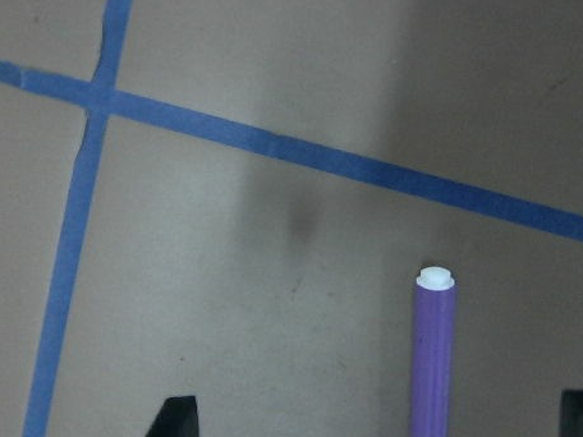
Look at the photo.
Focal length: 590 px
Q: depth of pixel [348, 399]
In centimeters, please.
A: 25.6
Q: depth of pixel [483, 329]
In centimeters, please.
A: 24.3
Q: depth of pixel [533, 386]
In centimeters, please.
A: 24.6
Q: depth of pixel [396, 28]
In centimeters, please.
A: 22.2
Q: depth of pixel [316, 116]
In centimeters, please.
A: 23.2
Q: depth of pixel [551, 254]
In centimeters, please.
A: 23.3
